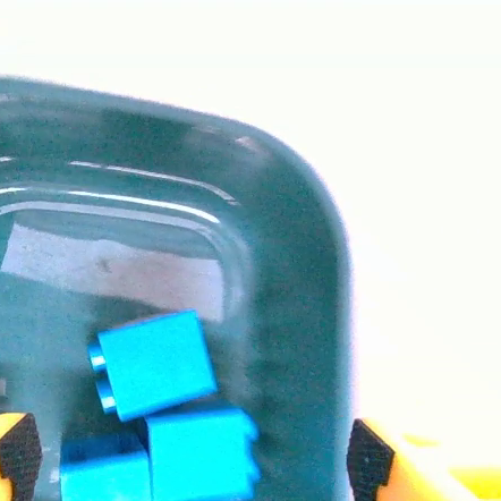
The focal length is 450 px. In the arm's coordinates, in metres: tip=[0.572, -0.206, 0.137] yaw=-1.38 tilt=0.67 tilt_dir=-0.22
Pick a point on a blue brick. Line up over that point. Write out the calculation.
Blue brick: pixel (151, 363)
Where the gripper would land: (132, 397)
Error right in the image ≈ 0.006 m
Error up in the image ≈ 0.012 m
Image right, in the arm's axes = (cos(yaw), sin(yaw)) = (cos(-1.38), sin(-1.38)) = (0.190, -0.982)
Image up, in the arm's axes = (-sin(yaw), cos(yaw)) = (0.982, 0.190)
Move = error right * image right + error up * image up = 0.006 * (0.190, -0.982) + 0.012 * (0.982, 0.190) = (0.013, -0.004) m
Target = tip + move = (0.572, -0.206) + (0.013, -0.004) = (0.585, -0.210) m
Length of the move = sqrt(0.013^2 + (-0.004)^2) = 0.014 m
Lined up already (within 0.02 m)? 0.014 < 0.02, so yes
